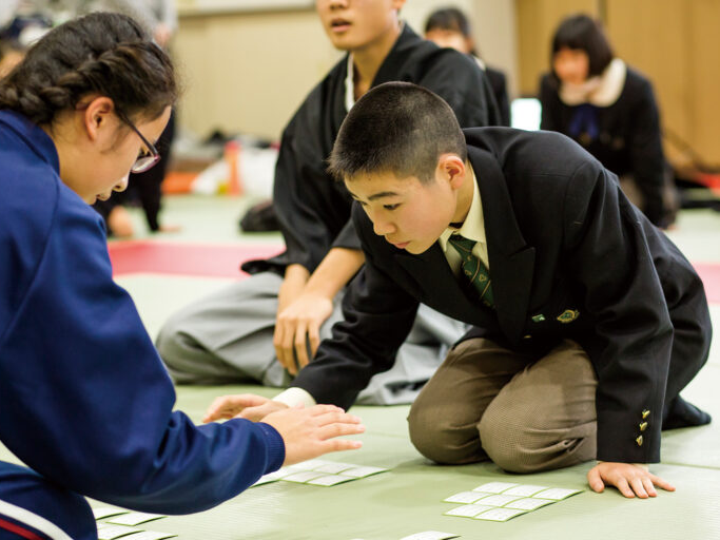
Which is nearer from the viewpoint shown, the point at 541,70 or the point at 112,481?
the point at 112,481

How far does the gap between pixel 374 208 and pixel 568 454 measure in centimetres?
74

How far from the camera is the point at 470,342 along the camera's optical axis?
2695mm

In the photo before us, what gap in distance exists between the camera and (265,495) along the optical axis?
2319mm

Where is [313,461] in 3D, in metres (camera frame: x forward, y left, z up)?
(2.56, 0.11, -0.45)

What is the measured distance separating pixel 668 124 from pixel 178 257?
5.10 meters

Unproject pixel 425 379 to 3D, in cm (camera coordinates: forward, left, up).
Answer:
(318, -19, -32)

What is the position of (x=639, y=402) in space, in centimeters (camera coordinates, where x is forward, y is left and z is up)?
(215, -56, -26)

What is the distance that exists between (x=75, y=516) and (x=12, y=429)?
7.4 inches

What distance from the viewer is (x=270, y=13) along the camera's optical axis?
35.6ft

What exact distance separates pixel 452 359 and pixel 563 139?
2.20ft

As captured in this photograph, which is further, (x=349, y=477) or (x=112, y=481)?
(x=349, y=477)

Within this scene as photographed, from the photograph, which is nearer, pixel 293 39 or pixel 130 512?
pixel 130 512

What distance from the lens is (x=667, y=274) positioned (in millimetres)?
2405

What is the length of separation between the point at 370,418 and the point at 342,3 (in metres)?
1.17

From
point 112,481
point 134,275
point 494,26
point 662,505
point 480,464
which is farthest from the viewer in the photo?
point 494,26

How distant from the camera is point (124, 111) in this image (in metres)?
1.58

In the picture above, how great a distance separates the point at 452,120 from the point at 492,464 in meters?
0.84

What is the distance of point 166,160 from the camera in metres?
7.49

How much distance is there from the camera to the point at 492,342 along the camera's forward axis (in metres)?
2.66

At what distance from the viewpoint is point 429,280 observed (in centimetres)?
236

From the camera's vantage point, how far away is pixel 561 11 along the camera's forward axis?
973cm

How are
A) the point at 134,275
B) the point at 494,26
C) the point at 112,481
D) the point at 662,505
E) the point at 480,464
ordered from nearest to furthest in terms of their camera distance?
1. the point at 112,481
2. the point at 662,505
3. the point at 480,464
4. the point at 134,275
5. the point at 494,26
